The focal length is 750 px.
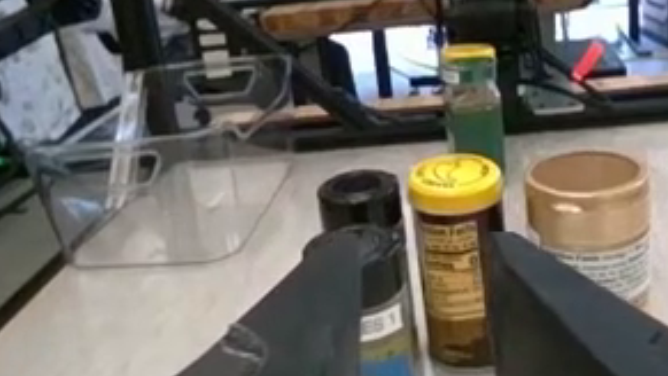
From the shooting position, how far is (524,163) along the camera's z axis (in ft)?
2.202

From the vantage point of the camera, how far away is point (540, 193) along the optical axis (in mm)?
344

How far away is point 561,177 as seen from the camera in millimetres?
349

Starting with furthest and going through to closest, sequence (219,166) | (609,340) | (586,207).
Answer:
(219,166)
(586,207)
(609,340)

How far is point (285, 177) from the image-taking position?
730 mm

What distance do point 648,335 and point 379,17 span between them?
177.0cm

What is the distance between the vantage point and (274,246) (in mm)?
589

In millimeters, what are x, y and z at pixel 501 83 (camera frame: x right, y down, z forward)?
(168, -105, 739)

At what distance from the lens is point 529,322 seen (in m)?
0.087

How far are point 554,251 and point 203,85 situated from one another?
44.8cm

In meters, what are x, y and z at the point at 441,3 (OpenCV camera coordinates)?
(0.107, -0.182, 0.725)

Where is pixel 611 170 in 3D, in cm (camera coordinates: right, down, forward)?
(13.2, -0.8, 34.8)

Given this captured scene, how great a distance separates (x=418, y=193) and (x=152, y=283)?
0.263 m

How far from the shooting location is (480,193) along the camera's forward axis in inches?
14.37

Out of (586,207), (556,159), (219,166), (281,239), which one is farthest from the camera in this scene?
(281,239)

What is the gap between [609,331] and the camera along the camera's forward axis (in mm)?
74

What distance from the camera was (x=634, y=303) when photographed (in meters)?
0.356

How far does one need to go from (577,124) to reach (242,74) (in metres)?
0.336

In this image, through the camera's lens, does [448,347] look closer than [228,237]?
Yes

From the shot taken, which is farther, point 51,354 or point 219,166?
point 219,166

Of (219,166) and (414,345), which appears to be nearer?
(414,345)

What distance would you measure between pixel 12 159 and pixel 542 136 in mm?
611

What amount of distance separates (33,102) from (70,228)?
3132 millimetres
